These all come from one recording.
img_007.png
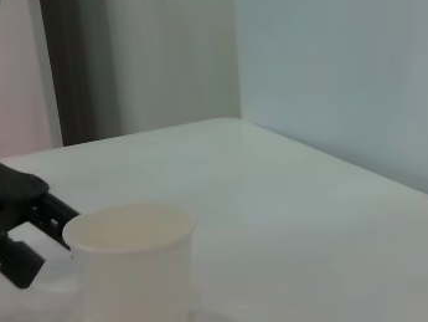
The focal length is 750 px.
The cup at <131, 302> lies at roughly 42.1cm from the camera.
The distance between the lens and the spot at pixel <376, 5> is 66.7cm.
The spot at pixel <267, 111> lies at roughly 87.7cm from the camera.
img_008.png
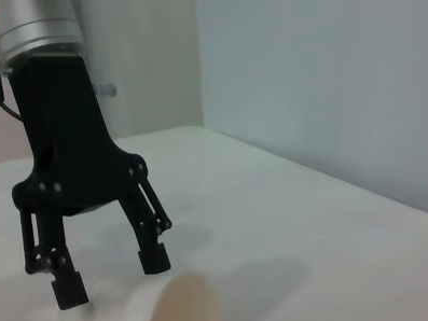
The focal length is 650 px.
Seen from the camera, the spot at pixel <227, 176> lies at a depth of 74.0cm.
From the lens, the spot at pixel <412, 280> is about 49.7cm away.
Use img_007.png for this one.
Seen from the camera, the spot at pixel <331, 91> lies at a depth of 75.8cm.
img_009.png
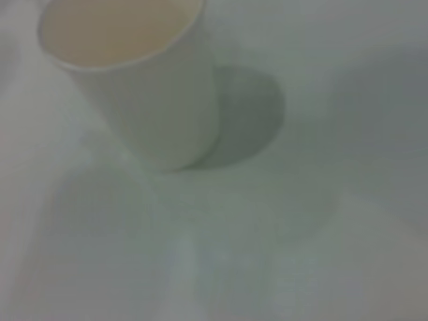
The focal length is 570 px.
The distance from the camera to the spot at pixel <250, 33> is 34.7cm.
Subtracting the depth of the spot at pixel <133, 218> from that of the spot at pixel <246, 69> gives 4.4cm.
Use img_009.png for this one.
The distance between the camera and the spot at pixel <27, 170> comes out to 32.3cm.
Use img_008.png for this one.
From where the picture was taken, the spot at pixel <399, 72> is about 60.1cm away.
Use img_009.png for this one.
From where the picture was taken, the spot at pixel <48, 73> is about 37.0cm away.
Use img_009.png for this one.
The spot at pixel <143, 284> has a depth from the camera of 26.2cm.
